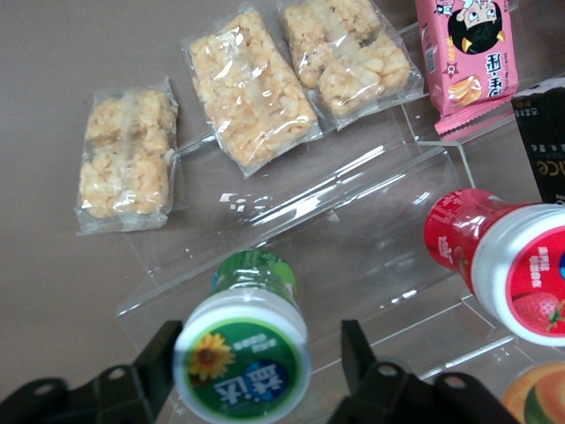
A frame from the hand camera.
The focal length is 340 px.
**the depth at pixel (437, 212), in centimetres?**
19.8 cm.

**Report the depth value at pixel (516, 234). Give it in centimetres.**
12.8 cm.

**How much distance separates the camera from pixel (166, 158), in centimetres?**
24.9 cm.

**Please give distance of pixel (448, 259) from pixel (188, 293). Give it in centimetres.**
19.4 cm.

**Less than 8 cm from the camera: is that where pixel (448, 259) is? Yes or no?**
No.

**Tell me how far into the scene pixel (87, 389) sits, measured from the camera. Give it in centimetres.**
9.9 cm.

